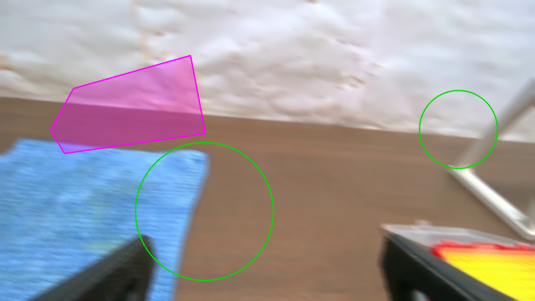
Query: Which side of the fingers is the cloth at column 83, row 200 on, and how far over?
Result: Left 0.231 m
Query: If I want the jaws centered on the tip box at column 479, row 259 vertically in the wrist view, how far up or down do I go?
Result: Down 0.141 m
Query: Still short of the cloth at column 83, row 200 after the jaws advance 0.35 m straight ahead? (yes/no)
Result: No
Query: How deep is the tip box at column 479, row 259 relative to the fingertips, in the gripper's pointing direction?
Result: Roughly 0.134 m
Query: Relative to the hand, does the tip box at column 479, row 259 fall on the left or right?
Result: Right
